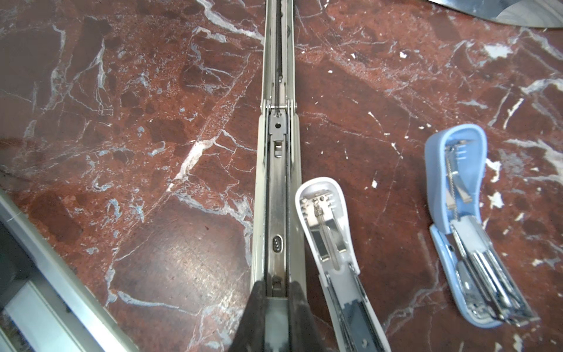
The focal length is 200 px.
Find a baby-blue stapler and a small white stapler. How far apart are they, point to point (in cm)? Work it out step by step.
Baby-blue stapler: at (456, 158), depth ≈ 11.9 cm
Small white stapler: at (327, 195), depth ≈ 11.5 cm
Difference in the image plane ≈ 8.2 cm
Depth difference = 11.9 - 11.5 = 0.4 cm
Total distance = √(difference in the image plane² + depth difference²) = √(8.2² + 0.4²) = 8.2 cm
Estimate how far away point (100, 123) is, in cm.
17.4
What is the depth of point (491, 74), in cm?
16.4
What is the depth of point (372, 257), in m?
0.135
